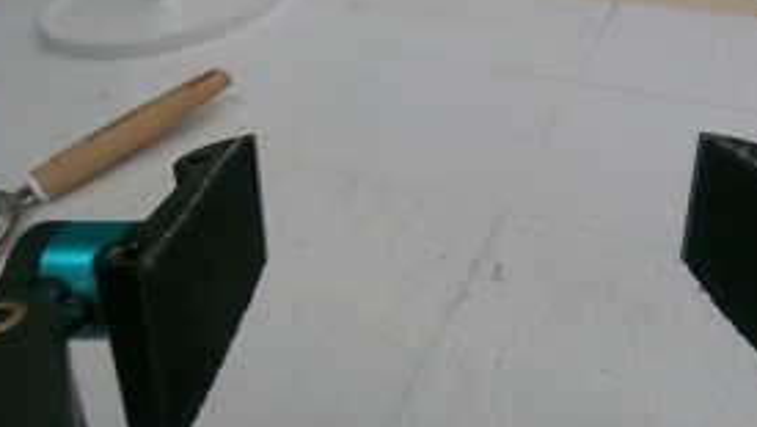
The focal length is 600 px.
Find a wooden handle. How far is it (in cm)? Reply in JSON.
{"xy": [105, 147], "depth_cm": 32.5}
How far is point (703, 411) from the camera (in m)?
0.196
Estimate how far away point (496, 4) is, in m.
0.475
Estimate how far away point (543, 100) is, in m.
0.355
